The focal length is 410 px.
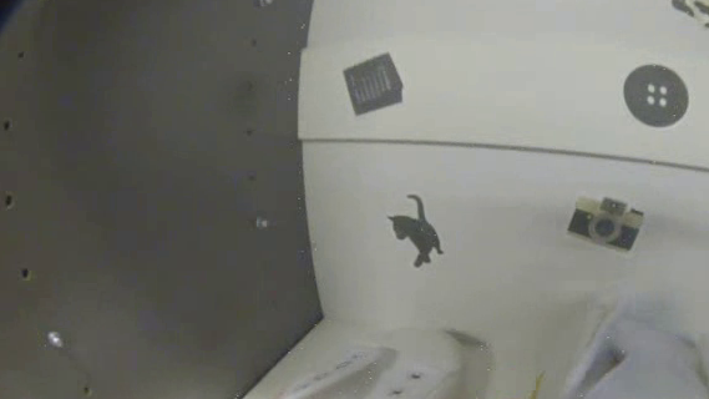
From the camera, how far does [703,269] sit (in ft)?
0.59

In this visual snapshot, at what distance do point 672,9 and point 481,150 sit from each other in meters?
0.16

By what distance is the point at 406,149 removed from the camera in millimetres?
257

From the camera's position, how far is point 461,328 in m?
0.27

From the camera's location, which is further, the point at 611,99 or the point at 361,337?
the point at 361,337

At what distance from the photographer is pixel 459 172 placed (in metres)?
0.24

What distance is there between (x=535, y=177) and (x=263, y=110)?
6.90 inches

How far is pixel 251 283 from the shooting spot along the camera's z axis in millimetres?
253

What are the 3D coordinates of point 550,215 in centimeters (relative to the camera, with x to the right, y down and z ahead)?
(11.6, 0.9, 22.4)

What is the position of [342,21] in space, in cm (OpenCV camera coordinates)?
(-2.1, -13.8, 26.0)

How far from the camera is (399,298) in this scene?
0.28 m

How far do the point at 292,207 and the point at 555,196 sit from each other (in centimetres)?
17.6

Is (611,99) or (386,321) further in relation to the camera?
(386,321)

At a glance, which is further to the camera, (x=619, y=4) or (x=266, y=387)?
(x=266, y=387)

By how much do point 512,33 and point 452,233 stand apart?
14.8cm

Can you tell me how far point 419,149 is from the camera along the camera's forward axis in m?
0.25

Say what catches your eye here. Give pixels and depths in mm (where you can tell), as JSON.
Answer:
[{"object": "white shelf", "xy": [566, 110], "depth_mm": 205}, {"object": "cat", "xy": [418, 230], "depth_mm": 266}, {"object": "shoe cabinet", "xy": [130, 203]}]

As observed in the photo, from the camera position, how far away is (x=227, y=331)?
0.751ft
